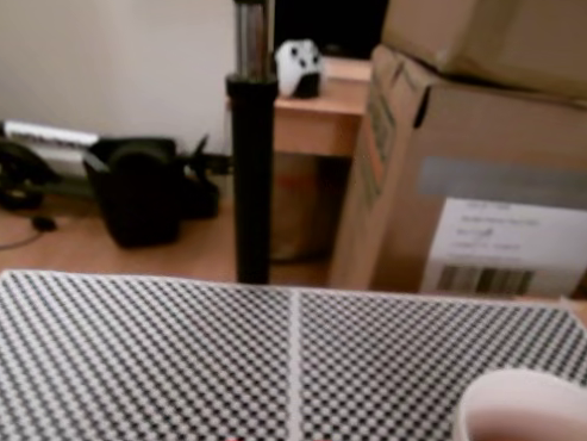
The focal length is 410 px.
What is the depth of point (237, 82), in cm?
28.9
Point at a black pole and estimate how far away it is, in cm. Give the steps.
Position in the image: (253, 87)
Edge pixels: (232, 124), (273, 124)
Span in the image = 273 - 232 = 41 px
Physical span ≈ 3.0 cm
Depth = focal length * physical span / span in the image = 410 * 3.0 / 41 = 30.0 cm
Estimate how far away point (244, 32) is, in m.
0.28
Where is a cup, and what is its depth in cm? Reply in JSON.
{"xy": [530, 407], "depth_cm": 21.7}
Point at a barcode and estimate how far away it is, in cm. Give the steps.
Position in the image: (459, 278)
Edge pixels: (440, 278), (530, 282)
Span in the image = sqrt((530 - 440)^2 + (282 - 278)^2) = 90 px
Physical span ≈ 12.2 cm
Depth = focal length * physical span / span in the image = 410 * 12.2 / 90 = 55.6 cm
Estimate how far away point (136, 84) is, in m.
1.02
